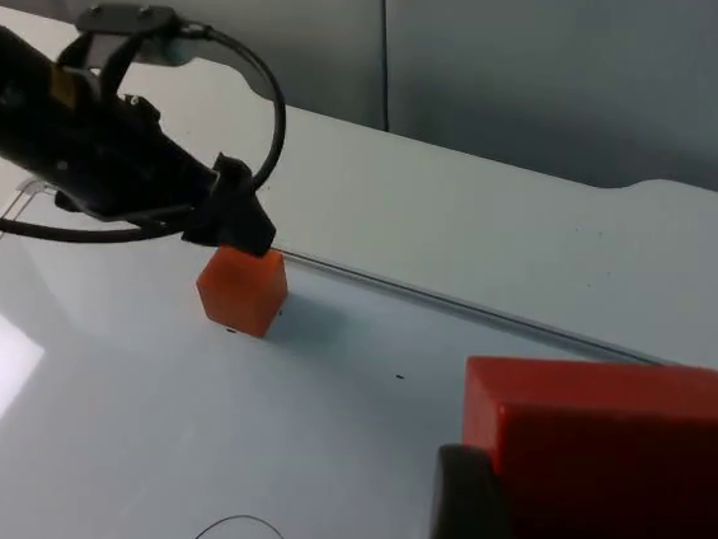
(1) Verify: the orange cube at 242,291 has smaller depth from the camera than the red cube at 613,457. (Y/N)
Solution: N
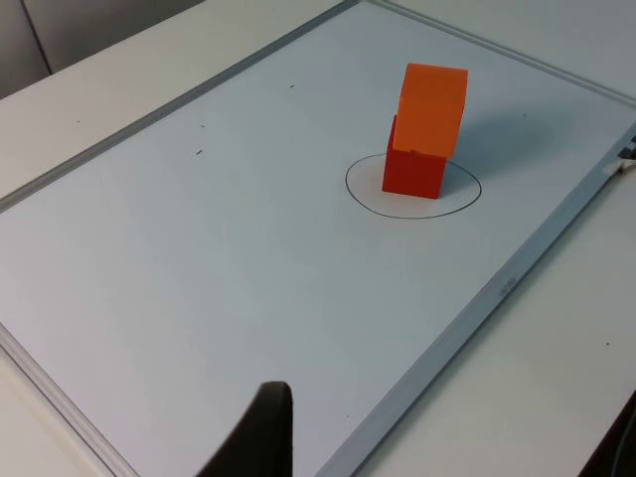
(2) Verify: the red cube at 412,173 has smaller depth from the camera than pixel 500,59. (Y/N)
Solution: Y
